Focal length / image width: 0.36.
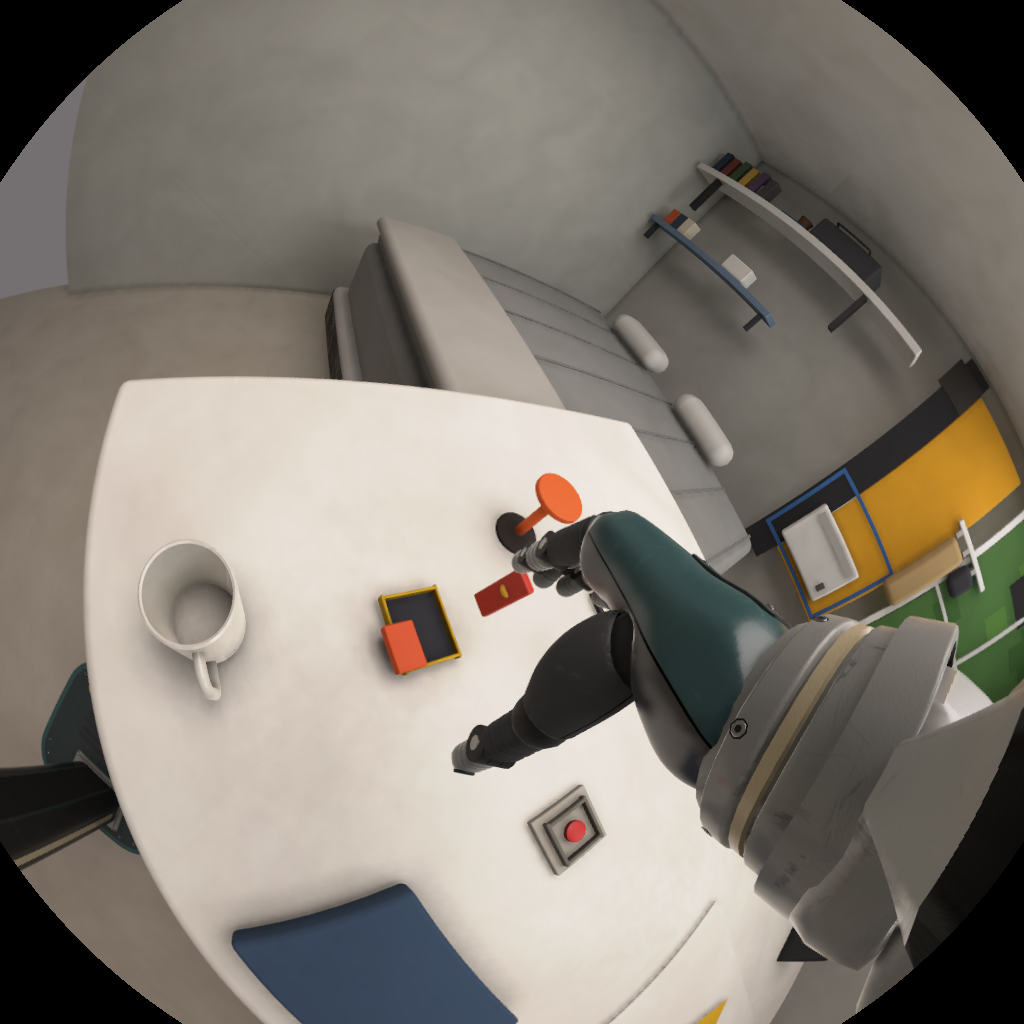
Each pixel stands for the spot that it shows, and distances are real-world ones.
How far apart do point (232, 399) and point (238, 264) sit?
1921 mm

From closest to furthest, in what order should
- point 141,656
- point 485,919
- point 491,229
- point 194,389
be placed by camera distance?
point 141,656
point 485,919
point 194,389
point 491,229

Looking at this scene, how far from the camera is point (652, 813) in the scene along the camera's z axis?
413 mm

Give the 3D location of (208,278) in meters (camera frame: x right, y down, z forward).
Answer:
(-1.720, -1.323, 1.264)

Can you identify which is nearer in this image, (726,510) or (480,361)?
(480,361)

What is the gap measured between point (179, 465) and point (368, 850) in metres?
0.468

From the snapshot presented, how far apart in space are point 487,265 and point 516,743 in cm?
194.9

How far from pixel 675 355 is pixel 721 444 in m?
1.222

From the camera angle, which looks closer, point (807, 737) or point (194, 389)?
point (807, 737)

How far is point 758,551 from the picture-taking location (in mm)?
1980

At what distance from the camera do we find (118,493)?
241 millimetres

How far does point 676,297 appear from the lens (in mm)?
2396

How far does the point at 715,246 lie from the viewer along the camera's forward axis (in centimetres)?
203.6

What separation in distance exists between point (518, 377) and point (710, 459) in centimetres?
128.6

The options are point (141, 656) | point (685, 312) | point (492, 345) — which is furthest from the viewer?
point (685, 312)

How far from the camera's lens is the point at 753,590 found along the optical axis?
2188 mm

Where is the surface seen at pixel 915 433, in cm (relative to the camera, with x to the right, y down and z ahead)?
(226.3, -44.0, 111.6)

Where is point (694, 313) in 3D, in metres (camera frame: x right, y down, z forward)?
(1.413, -1.537, 2.311)

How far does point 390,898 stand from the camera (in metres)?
0.189

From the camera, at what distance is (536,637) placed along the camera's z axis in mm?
482

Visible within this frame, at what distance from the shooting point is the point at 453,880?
0.246 meters

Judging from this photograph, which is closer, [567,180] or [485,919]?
[485,919]

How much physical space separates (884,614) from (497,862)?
8.028 feet
